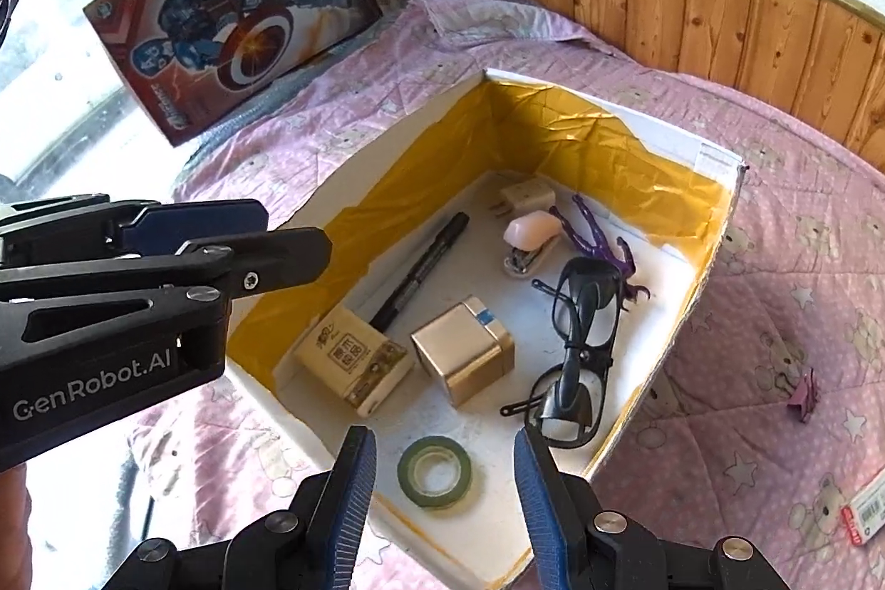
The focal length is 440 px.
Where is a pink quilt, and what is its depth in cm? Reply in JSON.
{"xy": [811, 246], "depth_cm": 32.2}
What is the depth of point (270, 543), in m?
0.07
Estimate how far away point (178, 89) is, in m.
0.54
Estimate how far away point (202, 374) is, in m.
0.07
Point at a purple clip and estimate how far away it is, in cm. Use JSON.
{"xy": [597, 249], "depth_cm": 33.9}
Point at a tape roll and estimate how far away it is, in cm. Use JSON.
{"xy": [435, 468], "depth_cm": 27.8}
